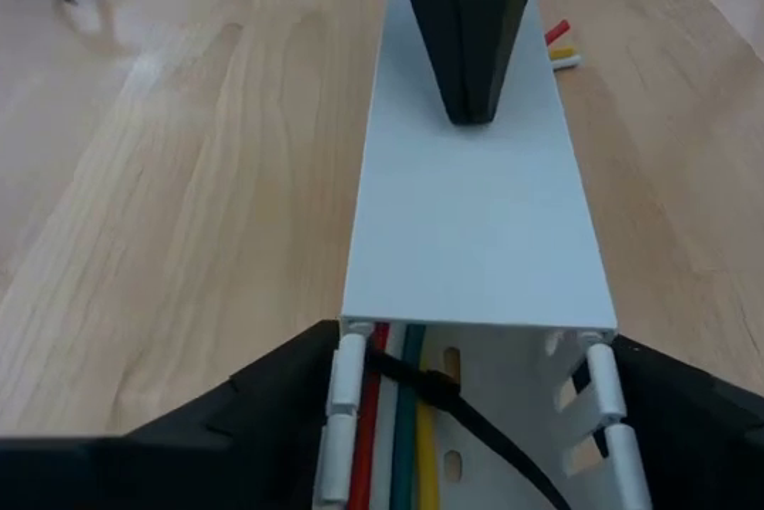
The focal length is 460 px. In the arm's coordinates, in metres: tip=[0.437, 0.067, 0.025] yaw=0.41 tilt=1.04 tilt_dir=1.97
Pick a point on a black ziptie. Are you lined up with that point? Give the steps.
Black ziptie: at (450, 405)
Spot straight below the gripper: (460, 340)
Error right in the image ≈ -0.002 m
Error up in the image ≈ -0.009 m
Image right, in the arm's axes = (cos(yaw), sin(yaw)) = (cos(0.41), sin(0.41)) = (0.917, 0.399)
Image up, in the arm's axes = (-sin(yaw), cos(yaw)) = (-0.399, 0.917)
Move = error right × image right + error up × image up = -0.002 × (0.917, 0.399) + (-0.009) × (-0.399, 0.917) = (0.002, -0.009) m
Goal = tip + move = (0.437, 0.067) + (0.002, -0.009) = (0.439, 0.058) m
Distance to move = √(0.002² + (-0.009)²) = 0.009 m
Lined up (within 0.02 m)? 0.009 < 0.02, so yes
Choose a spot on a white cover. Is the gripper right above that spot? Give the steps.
White cover: at (475, 213)
Spot straight below the gripper: (460, 340)
Error right in the image ≈ 0.002 m
Error up in the image ≈ 0.017 m
Image right, in the arm's axes = (cos(yaw), sin(yaw)) = (cos(0.41), sin(0.41)) = (0.917, 0.399)
Image up, in the arm's axes = (-sin(yaw), cos(yaw)) = (-0.399, 0.917)
Move = error right × image right + error up × image up = 0.002 × (0.917, 0.399) + 0.017 × (-0.399, 0.917) = (-0.005, 0.016) m
Goal = tip + move = (0.437, 0.067) + (-0.005, 0.016) = (0.432, 0.083) m
Distance to move = √((-0.005)² + 0.016²) = 0.017 m
Lined up (within 0.02 m)? 0.017 < 0.02, so yes
